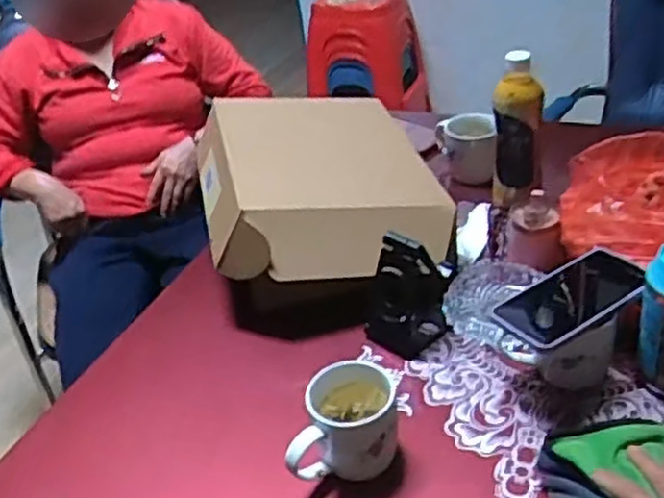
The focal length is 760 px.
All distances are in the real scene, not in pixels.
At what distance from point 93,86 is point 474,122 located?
78.0 cm

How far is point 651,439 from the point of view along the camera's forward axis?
644 millimetres

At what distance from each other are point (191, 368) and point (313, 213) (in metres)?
0.215

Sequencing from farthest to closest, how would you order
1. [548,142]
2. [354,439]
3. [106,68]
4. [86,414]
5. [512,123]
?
[106,68], [548,142], [512,123], [86,414], [354,439]

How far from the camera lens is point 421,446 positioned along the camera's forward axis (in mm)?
707

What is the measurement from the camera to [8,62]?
1512 millimetres

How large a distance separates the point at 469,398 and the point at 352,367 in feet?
0.458

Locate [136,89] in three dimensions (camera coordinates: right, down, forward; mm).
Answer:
(-389, -318, 1523)

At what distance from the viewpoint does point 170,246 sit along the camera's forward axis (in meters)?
1.493

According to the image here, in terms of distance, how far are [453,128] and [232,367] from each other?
0.515 metres

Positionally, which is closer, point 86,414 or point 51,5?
point 86,414

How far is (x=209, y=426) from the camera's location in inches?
29.11

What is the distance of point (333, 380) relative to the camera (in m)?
0.695

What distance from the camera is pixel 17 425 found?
2.019m

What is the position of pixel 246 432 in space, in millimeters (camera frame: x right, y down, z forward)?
(-83, 177, 735)

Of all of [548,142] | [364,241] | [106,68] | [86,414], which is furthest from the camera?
[106,68]

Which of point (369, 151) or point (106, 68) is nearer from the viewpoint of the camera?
point (369, 151)

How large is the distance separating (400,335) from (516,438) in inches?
7.45

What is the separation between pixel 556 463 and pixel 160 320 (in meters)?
0.473

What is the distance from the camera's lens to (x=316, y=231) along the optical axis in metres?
0.847

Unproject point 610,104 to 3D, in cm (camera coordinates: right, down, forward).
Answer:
(62.0, -32.2, 167.4)

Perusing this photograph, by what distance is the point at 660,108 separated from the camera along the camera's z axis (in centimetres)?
152.2

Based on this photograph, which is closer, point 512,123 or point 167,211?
point 512,123
